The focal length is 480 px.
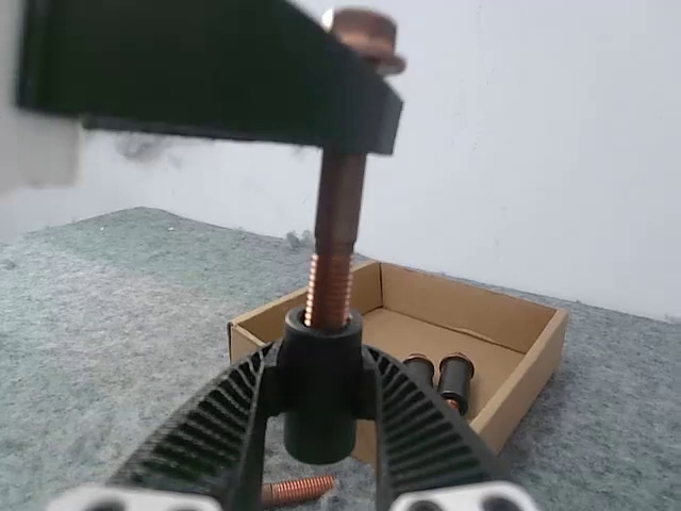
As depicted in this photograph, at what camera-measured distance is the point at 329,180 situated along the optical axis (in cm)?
9.8

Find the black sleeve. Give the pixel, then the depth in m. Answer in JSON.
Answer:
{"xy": [317, 367], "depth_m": 0.109}

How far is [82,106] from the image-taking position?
5.2cm

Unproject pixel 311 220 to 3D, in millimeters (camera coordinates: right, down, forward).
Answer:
(-44, -39, 528)

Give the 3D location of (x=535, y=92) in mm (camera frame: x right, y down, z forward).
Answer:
(145, -129, 379)

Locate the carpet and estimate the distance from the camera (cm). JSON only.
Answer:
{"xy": [108, 277], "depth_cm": 43.9}

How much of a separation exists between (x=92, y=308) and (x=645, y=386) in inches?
15.45

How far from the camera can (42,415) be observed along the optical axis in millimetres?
256

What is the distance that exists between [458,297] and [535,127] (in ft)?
0.520

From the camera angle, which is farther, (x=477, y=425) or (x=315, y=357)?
(x=477, y=425)

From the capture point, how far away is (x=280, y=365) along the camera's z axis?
4.52 inches

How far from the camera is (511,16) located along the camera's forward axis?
1.221ft

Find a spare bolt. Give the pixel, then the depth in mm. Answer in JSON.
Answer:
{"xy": [299, 491], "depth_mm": 208}

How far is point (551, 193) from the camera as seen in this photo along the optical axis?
15.55 inches

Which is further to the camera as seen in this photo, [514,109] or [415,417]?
[514,109]

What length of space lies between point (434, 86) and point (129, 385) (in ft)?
1.086

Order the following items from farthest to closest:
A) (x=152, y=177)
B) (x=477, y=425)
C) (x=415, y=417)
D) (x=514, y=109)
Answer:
(x=152, y=177)
(x=514, y=109)
(x=477, y=425)
(x=415, y=417)

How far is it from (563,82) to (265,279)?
295mm

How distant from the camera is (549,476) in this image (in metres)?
0.221

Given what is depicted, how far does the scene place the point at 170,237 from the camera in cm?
55.0
